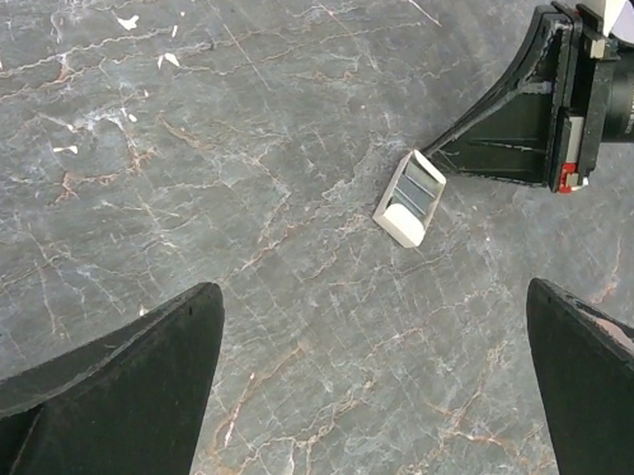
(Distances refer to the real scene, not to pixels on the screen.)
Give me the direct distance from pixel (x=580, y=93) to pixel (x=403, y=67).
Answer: Approximately 13.3 centimetres.
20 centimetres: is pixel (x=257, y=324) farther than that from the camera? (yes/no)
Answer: Yes
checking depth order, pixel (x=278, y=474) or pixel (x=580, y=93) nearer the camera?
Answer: Looks like pixel (x=278, y=474).
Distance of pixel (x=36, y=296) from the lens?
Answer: That's 21.9 centimetres.
